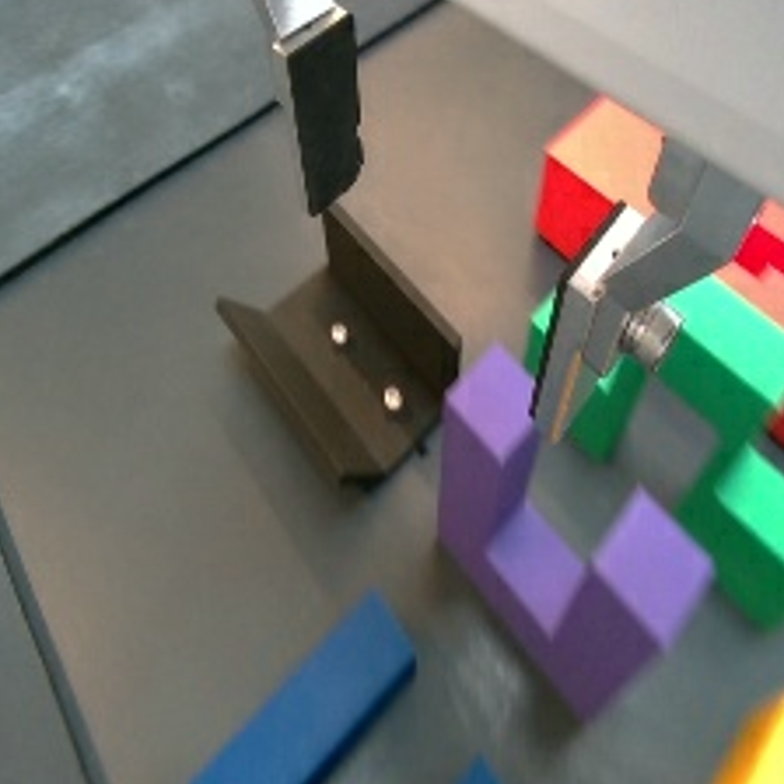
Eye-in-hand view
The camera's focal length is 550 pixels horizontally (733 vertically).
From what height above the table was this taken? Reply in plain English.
The lens's height over the table is 27.6 cm.
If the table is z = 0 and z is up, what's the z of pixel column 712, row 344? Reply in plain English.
Measured up from the table, pixel column 712, row 344 is at 9.9 cm.
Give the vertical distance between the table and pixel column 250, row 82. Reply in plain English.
Relative to the table, the height of pixel column 250, row 82 is 1.7 cm.
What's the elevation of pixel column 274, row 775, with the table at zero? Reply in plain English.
Pixel column 274, row 775 is 3.0 cm above the table.
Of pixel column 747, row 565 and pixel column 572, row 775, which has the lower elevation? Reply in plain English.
Of pixel column 747, row 565 and pixel column 572, row 775, pixel column 572, row 775 is lower.
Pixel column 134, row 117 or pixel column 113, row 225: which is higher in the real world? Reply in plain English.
Of pixel column 134, row 117 and pixel column 113, row 225, pixel column 134, row 117 is higher.
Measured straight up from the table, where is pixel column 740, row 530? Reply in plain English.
Pixel column 740, row 530 is 3.8 cm above the table.
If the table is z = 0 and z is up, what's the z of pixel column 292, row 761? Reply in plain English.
Relative to the table, the height of pixel column 292, row 761 is 3.0 cm.
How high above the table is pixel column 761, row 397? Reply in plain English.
Pixel column 761, row 397 is 9.8 cm above the table.
